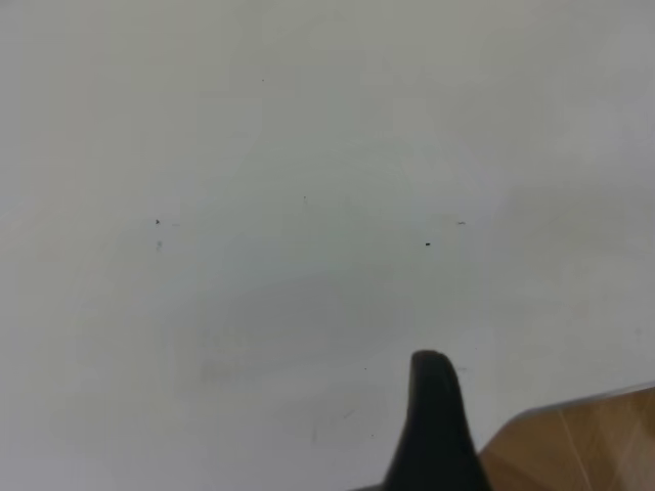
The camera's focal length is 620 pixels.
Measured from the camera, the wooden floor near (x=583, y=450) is 0.41 meters away.
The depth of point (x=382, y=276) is 0.47 meters.
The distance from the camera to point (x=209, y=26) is 0.59 meters.
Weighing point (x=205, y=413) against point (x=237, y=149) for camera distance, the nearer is point (x=205, y=413).
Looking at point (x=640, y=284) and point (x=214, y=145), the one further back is point (x=214, y=145).
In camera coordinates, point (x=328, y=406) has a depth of 0.43 meters.
